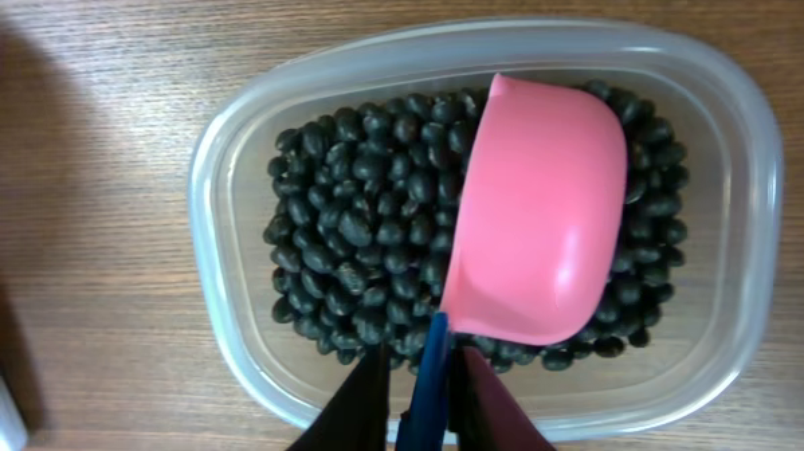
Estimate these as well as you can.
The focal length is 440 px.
the bowl at pixel 419,69 in-plane end effector correction ... 0.002 metres to the left, 0.057 metres up
wrist cam up-down from the gripper's centerline to the scoop ... 0.031 metres up
the scoop L-R distance from jaws ... 0.026 metres to the right
